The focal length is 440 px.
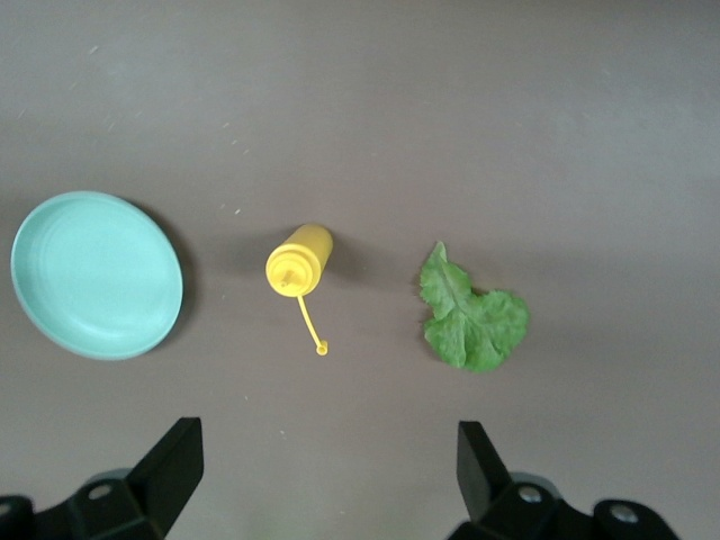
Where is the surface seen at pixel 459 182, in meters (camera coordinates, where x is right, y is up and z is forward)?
(0.108, 0.100, 0.489)

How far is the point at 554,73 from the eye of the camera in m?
0.46

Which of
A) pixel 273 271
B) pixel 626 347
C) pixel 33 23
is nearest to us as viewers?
pixel 273 271

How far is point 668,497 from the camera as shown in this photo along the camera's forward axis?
1.944 feet

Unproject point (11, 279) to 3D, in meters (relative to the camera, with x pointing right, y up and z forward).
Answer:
(-0.432, -0.009, 0.530)

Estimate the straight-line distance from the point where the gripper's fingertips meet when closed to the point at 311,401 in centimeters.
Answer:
42.0

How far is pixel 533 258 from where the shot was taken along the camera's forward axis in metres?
0.51

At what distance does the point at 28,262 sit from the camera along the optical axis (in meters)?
0.51

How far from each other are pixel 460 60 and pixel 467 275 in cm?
23.4

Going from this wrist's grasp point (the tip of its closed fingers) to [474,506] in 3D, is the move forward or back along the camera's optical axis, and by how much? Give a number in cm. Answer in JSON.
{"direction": "back", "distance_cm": 3.8}

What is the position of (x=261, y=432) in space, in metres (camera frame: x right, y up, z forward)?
(-0.136, -0.215, 0.580)

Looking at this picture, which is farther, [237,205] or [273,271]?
[237,205]

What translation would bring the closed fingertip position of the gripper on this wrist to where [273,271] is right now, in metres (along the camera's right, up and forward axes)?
(-0.064, 0.060, 0.203)

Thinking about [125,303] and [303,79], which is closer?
[303,79]

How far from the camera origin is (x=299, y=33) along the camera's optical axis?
452 millimetres

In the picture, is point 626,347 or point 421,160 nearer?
point 421,160

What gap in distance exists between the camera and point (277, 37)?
0.45 m

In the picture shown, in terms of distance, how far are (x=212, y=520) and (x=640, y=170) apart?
28.35 inches

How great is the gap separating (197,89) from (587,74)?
16.44 inches

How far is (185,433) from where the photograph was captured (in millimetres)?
136

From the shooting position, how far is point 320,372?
0.56m

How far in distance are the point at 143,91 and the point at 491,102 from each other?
37.7 centimetres

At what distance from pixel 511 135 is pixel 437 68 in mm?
108

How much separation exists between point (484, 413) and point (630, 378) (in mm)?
189

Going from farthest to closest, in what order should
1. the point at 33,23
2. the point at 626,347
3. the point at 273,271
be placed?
the point at 626,347 → the point at 33,23 → the point at 273,271

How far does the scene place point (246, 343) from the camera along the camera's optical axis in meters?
0.55

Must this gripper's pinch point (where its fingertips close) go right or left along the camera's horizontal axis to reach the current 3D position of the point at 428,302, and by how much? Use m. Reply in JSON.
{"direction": "right", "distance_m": 0.089}
